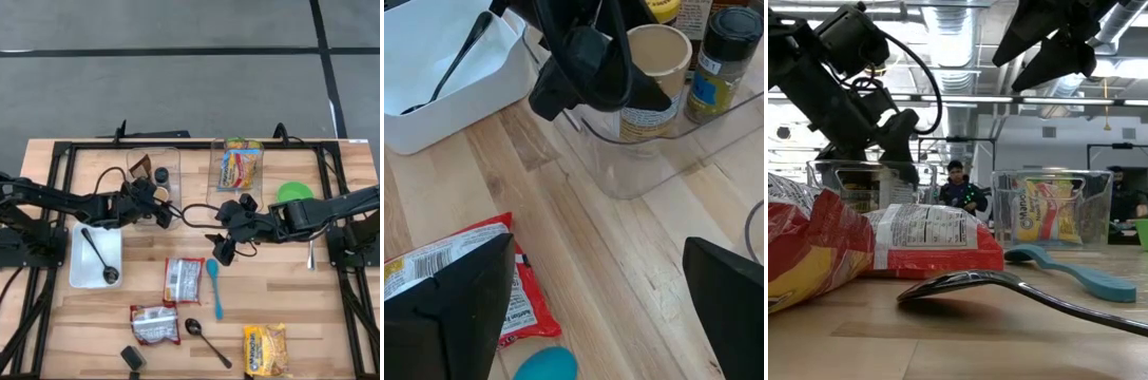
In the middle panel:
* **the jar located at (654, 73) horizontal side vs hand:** Right
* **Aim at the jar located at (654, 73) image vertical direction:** Up
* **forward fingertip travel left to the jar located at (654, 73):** 6.7 inches
